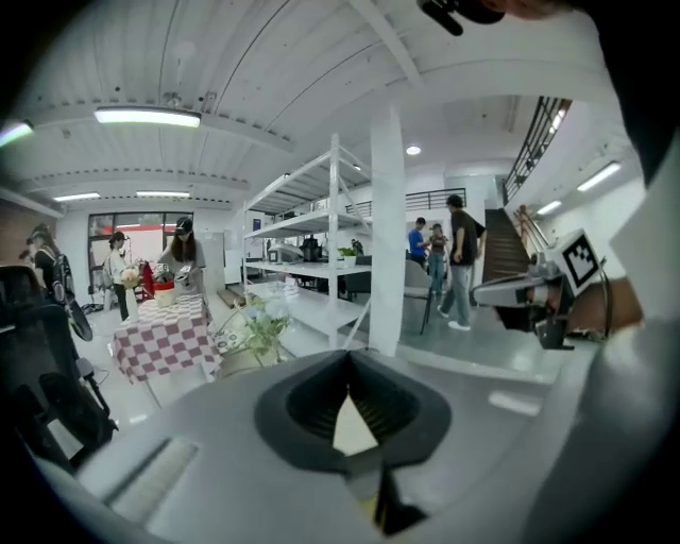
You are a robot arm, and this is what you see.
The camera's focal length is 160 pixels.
In this image, is pixel (381, 170) over 0.9 meters away from the camera?
Answer: yes
In this image, is pixel (425, 232) over 3 meters away from the camera?
Answer: yes
In this image, is pixel (217, 281) over 10 meters away from the camera?
Answer: no
In this image, is pixel (404, 350) over 1 meter away from the camera?
Answer: yes
In this image, is pixel (248, 168) over 1.8 meters away from the camera?
Answer: yes
In this image, is pixel (240, 185) over 2 meters away from the camera?
Answer: yes
In three-dimensional space, how far apart are pixel (381, 170) and pixel (217, 281) in metres? Use a full sentence.
Answer: From pixel (381, 170) to pixel (217, 281) it is 5.30 meters.
